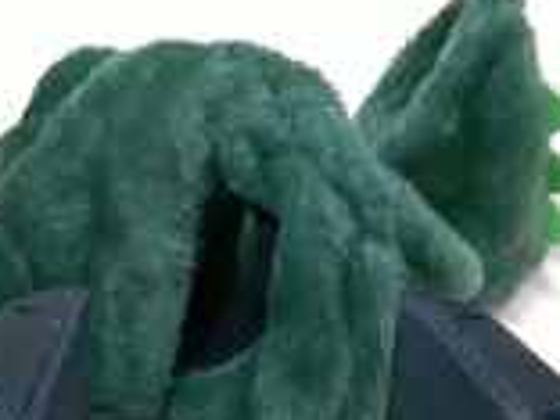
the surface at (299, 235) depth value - 16 centimeters.
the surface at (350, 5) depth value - 31 centimeters.
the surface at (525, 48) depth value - 19 centimeters.
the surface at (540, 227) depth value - 21 centimeters.
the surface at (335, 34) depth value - 30 centimeters.
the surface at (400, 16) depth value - 31 centimeters.
